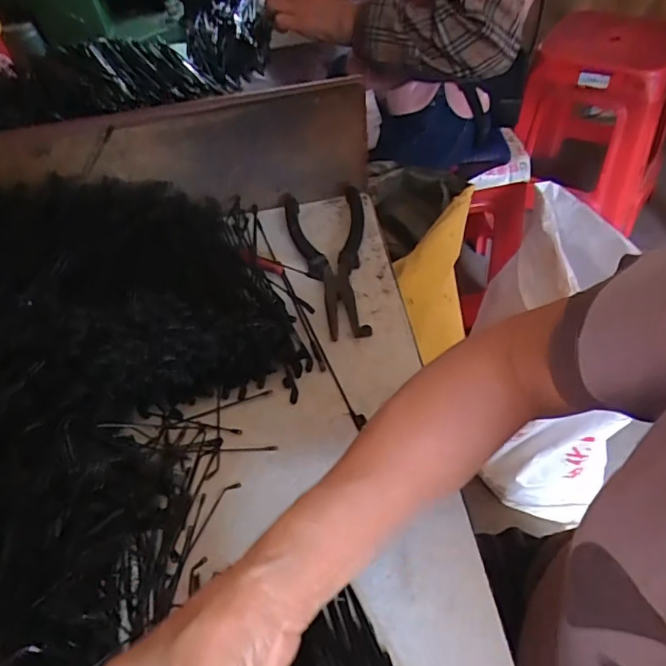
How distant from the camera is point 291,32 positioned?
2.490 feet

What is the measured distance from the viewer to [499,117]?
1033 mm

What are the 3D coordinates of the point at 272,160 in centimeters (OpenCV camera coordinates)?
(-6.0, -17.2, 52.7)

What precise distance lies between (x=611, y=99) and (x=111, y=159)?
1381 mm

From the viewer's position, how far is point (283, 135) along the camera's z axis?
0.512 metres

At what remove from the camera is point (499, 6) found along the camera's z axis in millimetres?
676

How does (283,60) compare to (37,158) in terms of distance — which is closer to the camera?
(37,158)

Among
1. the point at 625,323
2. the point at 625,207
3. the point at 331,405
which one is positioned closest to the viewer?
the point at 625,323

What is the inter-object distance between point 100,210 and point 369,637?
39.5 centimetres

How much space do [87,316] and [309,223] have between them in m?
0.245

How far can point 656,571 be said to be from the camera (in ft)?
0.710

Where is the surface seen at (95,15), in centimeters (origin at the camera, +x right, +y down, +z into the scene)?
(-37.3, -49.9, 82.4)

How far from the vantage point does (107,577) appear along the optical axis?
32.6 cm

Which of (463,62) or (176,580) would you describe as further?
(463,62)

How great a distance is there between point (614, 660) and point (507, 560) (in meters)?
0.247

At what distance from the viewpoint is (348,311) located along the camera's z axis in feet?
1.487

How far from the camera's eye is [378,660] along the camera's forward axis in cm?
28.9

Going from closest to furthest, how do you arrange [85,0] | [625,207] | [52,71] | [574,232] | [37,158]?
[37,158]
[52,71]
[85,0]
[574,232]
[625,207]

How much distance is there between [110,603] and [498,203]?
38.29 inches

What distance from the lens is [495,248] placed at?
114.6cm

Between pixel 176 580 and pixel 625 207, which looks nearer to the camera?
pixel 176 580

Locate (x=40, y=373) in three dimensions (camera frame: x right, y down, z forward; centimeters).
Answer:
(-19.6, 2.7, 35.3)

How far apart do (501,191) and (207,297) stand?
788mm
